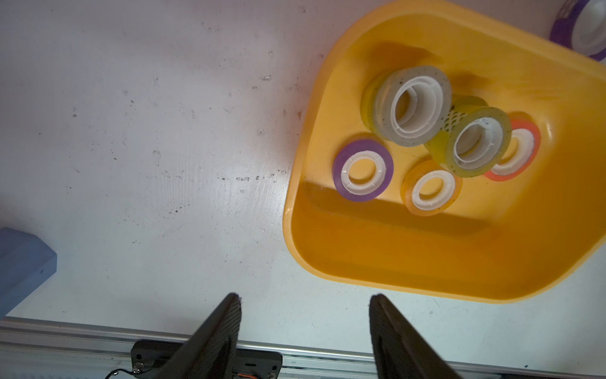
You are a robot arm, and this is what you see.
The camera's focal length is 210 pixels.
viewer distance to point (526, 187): 8.1 inches
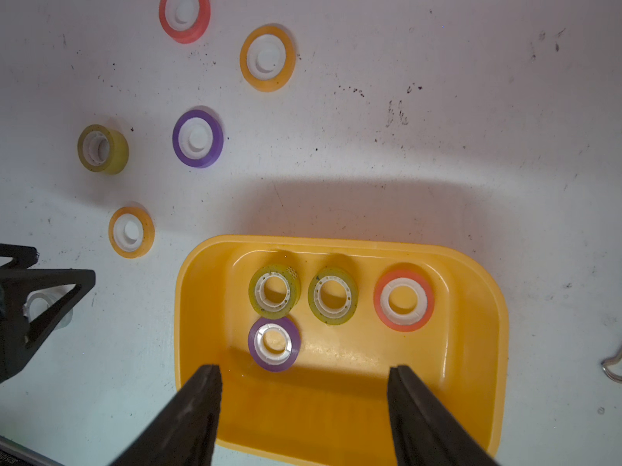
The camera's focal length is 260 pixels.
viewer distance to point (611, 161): 8.2 inches
